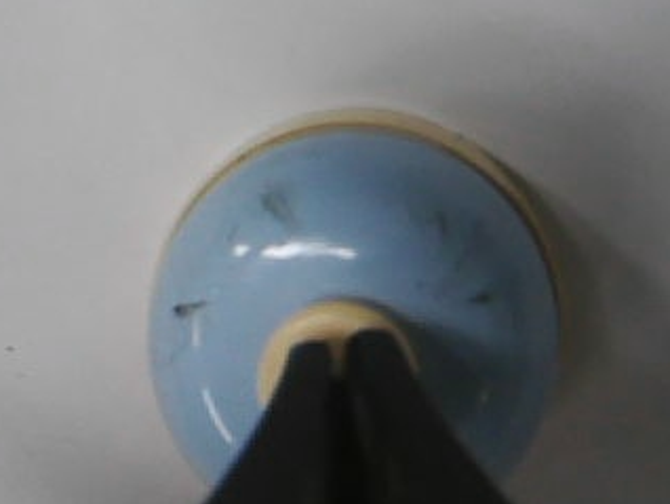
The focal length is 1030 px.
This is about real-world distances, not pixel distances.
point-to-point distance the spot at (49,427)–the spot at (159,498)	22 mm.
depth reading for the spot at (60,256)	175 mm.
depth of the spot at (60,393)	180 mm.
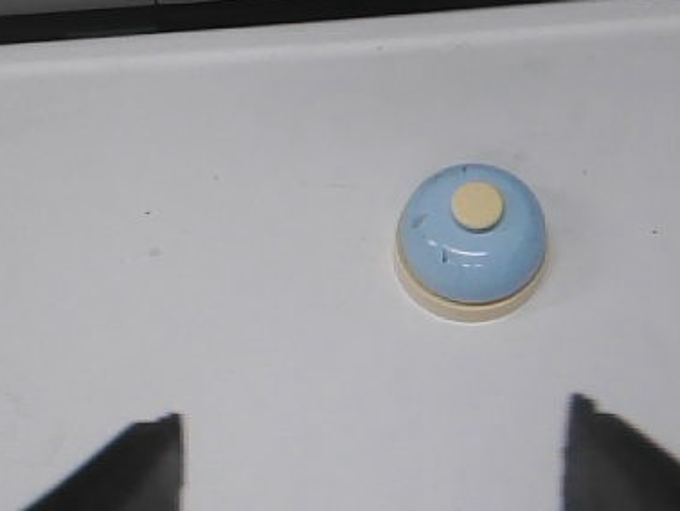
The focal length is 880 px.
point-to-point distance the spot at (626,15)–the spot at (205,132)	208 mm.
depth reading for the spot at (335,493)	335 mm.
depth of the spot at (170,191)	397 mm.
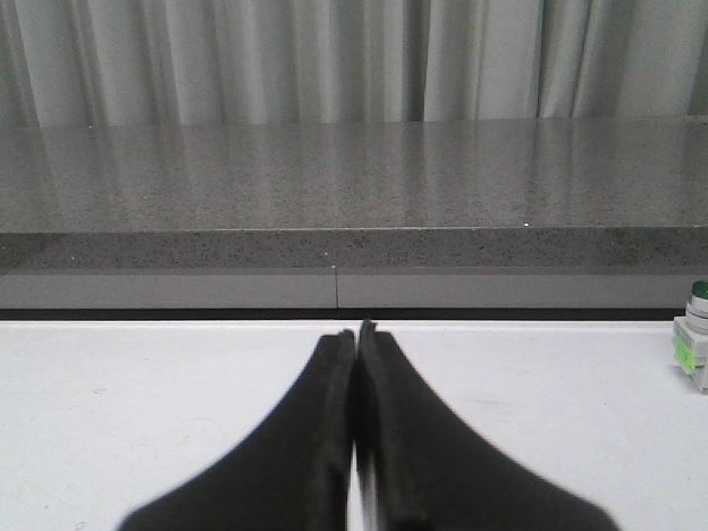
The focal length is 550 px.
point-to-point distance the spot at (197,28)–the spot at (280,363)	829 mm.
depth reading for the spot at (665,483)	351 mm.
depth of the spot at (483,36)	1016 mm.
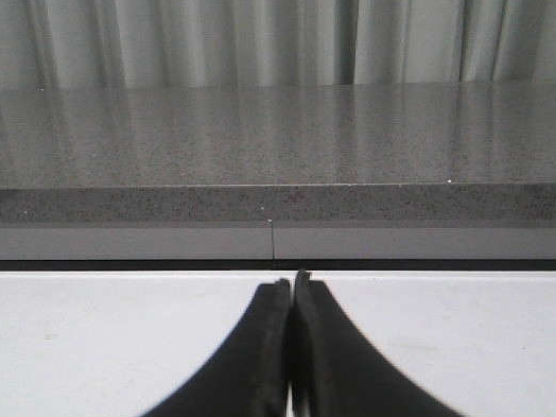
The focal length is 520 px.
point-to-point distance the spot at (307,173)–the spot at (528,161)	234 mm.
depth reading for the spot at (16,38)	1140 mm.
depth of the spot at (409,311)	474 mm.
